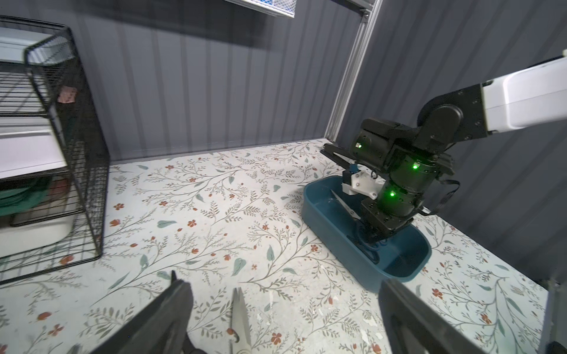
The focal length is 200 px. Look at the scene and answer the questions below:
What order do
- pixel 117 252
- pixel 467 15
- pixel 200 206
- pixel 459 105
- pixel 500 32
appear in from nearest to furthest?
pixel 459 105 < pixel 117 252 < pixel 200 206 < pixel 500 32 < pixel 467 15

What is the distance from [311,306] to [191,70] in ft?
1.78

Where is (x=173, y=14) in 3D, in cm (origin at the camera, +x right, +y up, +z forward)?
(-23.4, 32.3, 42.3)

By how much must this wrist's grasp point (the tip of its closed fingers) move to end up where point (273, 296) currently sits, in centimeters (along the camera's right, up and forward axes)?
(-1.5, -12.3, 21.1)

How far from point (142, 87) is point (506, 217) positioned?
93.6cm

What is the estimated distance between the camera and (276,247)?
376 millimetres

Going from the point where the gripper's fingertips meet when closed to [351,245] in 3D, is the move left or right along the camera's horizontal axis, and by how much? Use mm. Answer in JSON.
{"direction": "right", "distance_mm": 115}

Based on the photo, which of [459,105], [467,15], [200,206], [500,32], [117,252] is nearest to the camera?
[459,105]

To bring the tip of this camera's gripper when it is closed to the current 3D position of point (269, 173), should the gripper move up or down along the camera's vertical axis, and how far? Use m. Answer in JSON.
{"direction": "up", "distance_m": 0.058}

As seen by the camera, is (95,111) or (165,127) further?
(165,127)

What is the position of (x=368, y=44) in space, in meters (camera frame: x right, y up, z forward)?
(0.305, 0.446, 0.715)

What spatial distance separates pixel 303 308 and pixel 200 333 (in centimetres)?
14.3

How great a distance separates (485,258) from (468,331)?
8.89 inches

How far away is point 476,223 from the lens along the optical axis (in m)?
0.55

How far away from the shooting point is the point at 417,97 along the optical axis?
0.61m

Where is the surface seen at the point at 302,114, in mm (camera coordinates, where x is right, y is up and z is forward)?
(75, 222, 764)

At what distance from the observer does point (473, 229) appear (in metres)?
0.56

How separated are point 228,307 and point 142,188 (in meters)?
0.31

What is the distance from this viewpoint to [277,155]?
0.66 m

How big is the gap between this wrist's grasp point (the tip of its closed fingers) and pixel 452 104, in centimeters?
27.1

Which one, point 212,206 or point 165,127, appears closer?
point 212,206

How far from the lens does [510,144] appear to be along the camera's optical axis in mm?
475

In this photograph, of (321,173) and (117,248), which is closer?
(117,248)

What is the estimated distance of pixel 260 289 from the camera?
310 mm

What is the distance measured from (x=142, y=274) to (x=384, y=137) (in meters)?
0.41

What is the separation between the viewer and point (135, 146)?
20.23 inches

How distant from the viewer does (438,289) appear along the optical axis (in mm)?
373
